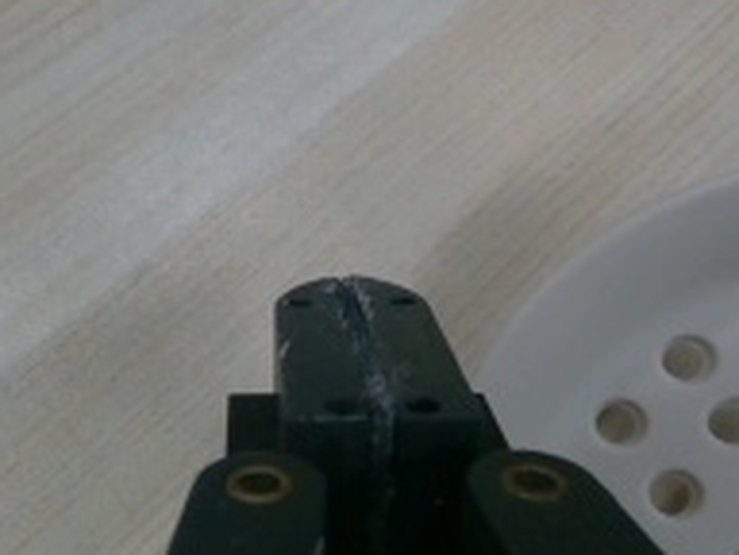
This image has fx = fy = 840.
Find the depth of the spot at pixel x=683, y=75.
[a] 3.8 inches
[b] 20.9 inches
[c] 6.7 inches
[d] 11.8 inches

c

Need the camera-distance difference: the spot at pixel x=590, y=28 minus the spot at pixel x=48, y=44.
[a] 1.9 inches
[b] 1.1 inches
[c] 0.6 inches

b

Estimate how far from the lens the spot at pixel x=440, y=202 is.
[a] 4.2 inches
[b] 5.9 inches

b

